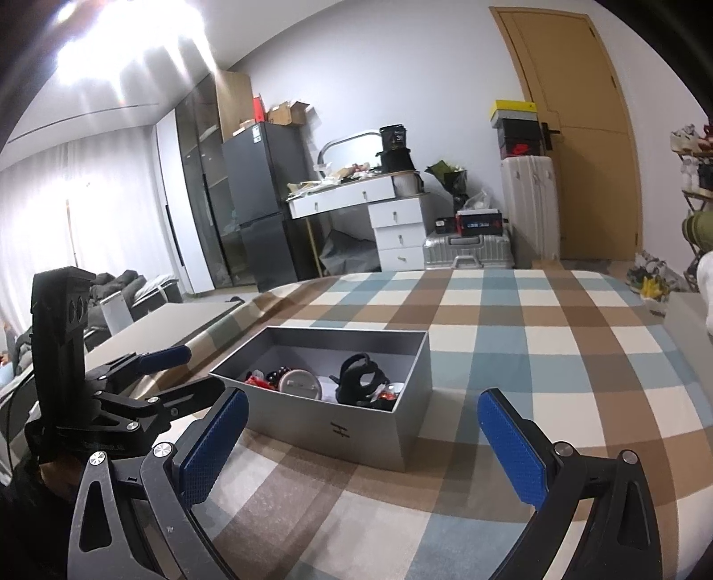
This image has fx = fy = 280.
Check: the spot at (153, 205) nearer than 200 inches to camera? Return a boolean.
True
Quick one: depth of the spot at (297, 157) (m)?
Somewhere near 2.029 meters.
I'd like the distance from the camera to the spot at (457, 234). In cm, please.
The spot at (457, 234) sits about 137.7 centimeters away.
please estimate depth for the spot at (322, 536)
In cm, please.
Somewhere near 13.0 centimeters.
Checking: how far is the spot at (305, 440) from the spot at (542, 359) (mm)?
I get 243 millimeters.
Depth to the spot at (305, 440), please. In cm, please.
19.6 centimeters, roughly.
